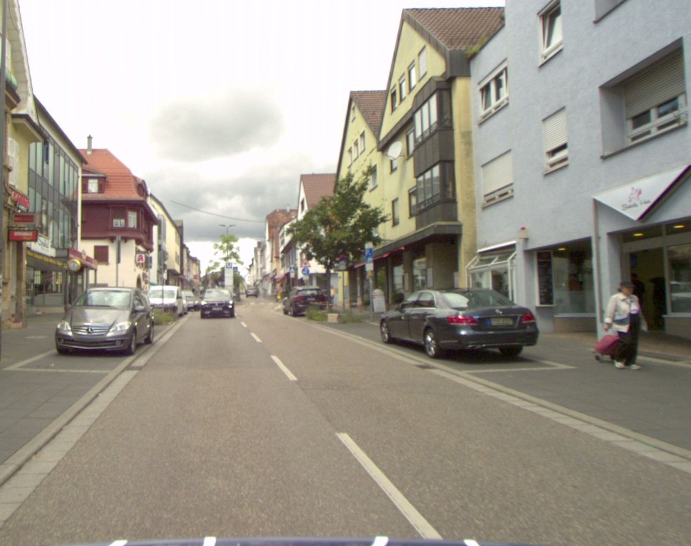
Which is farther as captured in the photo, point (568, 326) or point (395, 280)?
point (395, 280)

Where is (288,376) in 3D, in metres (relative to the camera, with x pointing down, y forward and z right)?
(1.89, 9.27, -1.13)

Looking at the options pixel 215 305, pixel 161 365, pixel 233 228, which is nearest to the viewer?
pixel 161 365

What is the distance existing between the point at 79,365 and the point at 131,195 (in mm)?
35510

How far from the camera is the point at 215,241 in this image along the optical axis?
1908 inches

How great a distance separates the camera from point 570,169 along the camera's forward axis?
1462cm

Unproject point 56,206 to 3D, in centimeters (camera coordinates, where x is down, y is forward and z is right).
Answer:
(-397, 2664, -1702)

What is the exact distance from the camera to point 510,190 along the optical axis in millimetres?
18361

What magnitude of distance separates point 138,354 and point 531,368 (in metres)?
8.56

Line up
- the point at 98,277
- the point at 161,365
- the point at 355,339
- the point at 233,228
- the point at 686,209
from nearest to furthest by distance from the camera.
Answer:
the point at 161,365
the point at 686,209
the point at 355,339
the point at 98,277
the point at 233,228

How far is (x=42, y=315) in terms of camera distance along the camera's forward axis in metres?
24.5

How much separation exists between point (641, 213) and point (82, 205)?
1270 inches

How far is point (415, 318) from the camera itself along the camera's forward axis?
12.3 m

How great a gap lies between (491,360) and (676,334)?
4756mm

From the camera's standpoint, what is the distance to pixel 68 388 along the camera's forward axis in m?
7.45

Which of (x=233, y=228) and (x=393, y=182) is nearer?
(x=393, y=182)

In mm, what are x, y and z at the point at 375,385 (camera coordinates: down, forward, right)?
(1904, 8953, 372)

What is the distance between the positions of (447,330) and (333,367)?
7.78 feet

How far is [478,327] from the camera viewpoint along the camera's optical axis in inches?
420

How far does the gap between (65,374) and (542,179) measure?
13289mm

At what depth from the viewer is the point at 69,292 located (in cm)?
2691

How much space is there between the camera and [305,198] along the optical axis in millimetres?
52462

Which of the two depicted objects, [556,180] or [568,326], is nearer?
[556,180]
